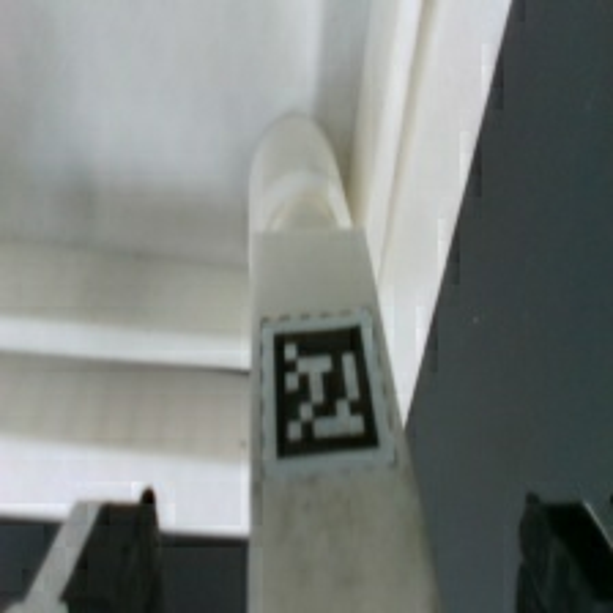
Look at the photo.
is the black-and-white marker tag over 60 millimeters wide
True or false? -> false
